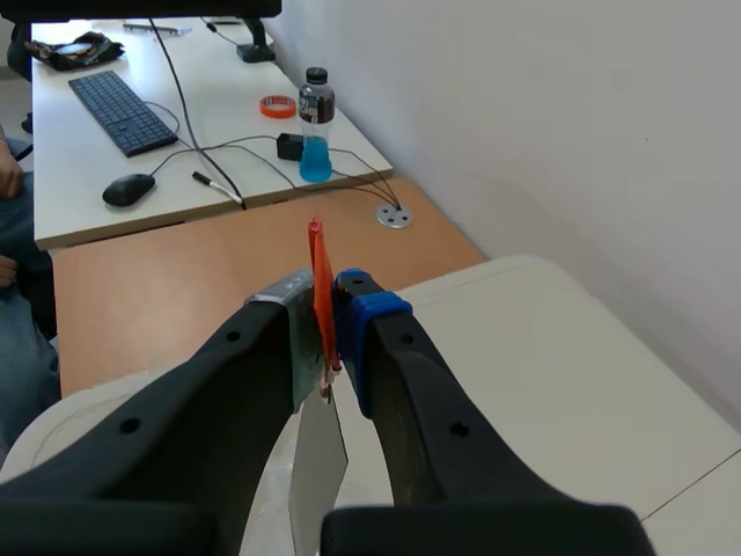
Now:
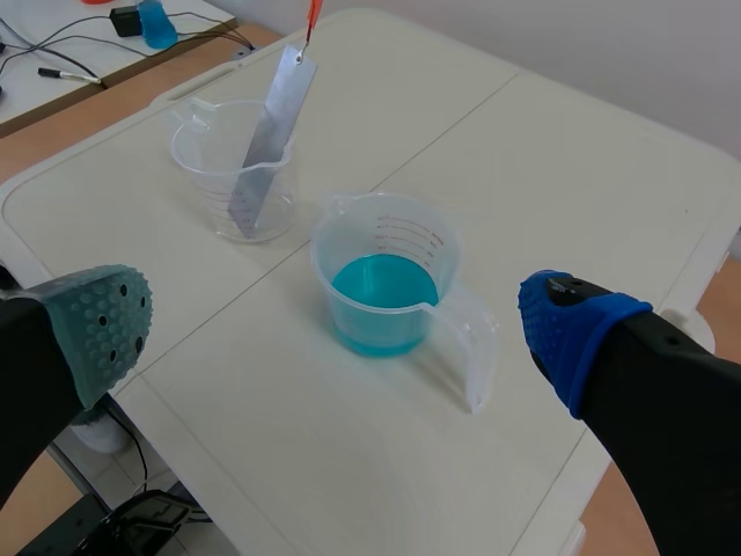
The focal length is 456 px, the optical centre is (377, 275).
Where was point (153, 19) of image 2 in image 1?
[315, 152]
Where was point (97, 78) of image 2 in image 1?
[240, 197]
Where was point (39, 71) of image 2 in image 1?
[194, 174]
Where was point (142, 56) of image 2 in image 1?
[291, 185]
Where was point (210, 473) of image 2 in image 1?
out of view
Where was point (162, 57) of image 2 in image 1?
[308, 191]
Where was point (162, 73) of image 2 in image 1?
[302, 209]
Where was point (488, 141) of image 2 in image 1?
out of view
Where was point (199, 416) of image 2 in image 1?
out of view
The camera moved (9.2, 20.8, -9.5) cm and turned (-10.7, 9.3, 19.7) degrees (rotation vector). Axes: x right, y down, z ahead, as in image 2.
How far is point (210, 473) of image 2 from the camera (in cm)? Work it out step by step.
Match in image 1: out of view, so can't triangulate
Estimated depth ~ 28.2 cm
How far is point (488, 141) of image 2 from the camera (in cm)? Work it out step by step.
Match in image 1: out of view, so can't triangulate
Estimated depth ~ 46.7 cm
